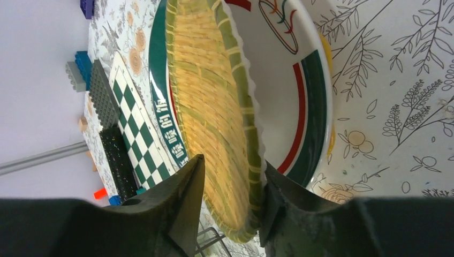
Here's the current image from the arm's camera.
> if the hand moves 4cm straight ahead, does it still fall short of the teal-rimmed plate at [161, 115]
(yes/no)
yes
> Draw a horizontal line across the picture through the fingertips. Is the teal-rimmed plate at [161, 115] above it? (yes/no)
yes
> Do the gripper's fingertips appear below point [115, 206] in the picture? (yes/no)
no
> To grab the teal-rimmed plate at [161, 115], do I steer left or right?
left
